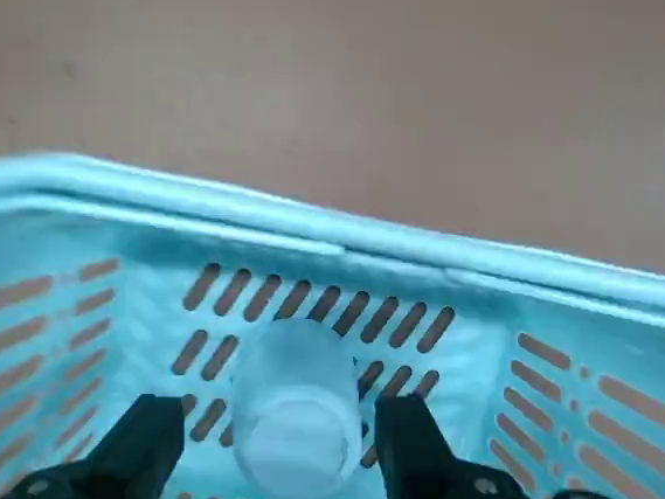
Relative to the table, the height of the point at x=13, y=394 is 0.098 metres.
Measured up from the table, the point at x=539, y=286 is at 0.149 metres.
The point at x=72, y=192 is 0.151 metres above the table.
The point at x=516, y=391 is 0.030 metres above the table.
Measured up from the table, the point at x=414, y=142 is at 0.000 metres.
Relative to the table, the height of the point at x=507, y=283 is 0.149 metres.
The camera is 0.271 metres above the table.
